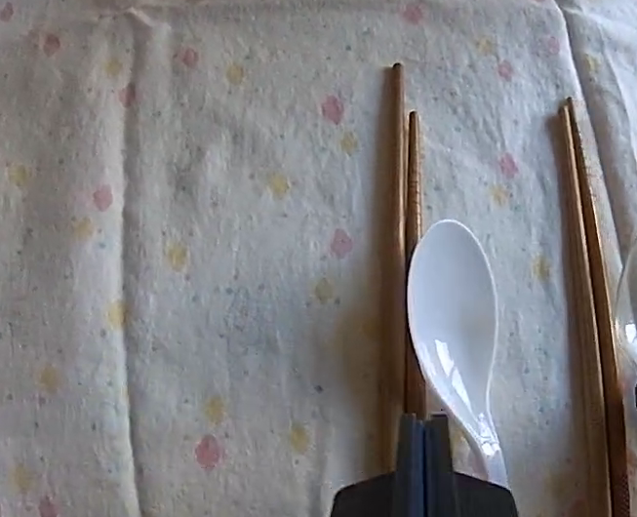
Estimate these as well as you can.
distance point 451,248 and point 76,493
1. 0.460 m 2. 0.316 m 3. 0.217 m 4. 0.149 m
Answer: 4
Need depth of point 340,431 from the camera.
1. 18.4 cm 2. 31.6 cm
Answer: 1
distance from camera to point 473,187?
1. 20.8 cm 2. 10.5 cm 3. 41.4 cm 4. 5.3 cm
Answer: 1
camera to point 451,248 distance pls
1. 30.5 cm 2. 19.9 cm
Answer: 2
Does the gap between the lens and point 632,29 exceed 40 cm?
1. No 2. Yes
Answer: 1
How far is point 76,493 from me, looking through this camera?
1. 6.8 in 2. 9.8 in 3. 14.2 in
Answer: 1
